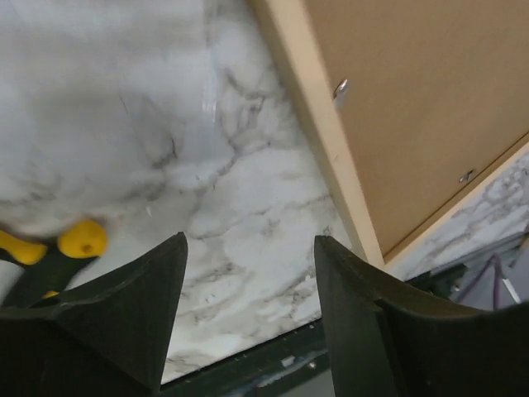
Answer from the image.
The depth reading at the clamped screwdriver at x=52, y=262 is 147 mm.
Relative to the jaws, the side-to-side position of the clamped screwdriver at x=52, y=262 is 92 mm to the left.
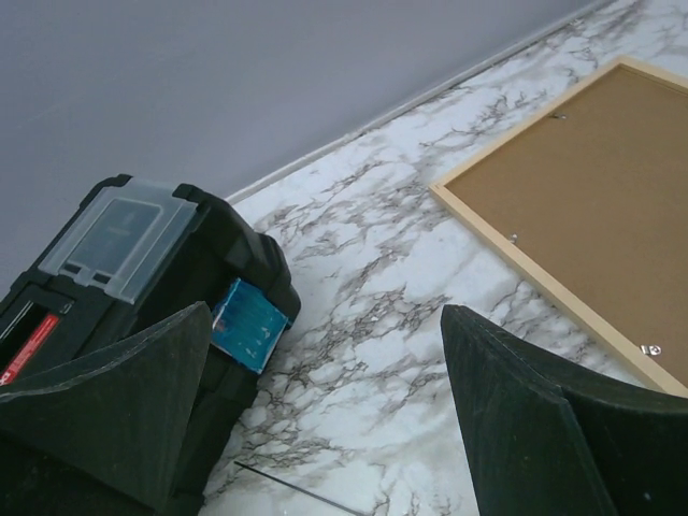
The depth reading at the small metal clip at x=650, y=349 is 382 mm.
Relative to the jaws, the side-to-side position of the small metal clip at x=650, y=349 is 286 mm to the right.
